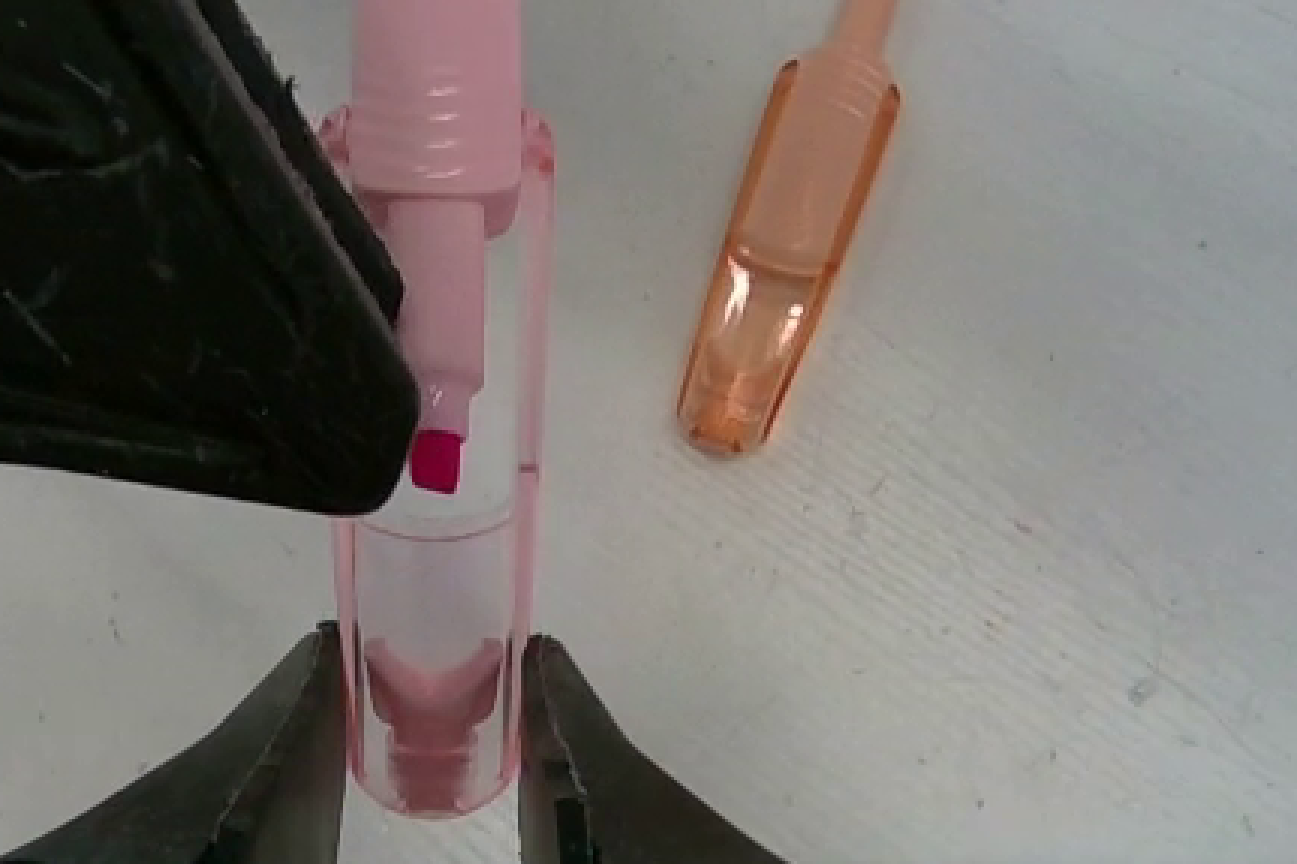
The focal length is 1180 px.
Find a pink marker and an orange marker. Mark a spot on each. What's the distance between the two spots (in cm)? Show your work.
Pink marker: at (440, 149), depth ≈ 12.4 cm
Orange marker: at (835, 97), depth ≈ 24.5 cm
Difference across the image ≈ 9.3 cm
Depth difference = 24.5 − 12.4 = 12.1 cm
Straight-line distance = √(difference across the image² + depth difference²) = √(9.3² + 12.1²) = 15.3 cm
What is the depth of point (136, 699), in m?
0.281
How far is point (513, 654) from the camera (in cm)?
14.2
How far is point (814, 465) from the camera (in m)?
0.252
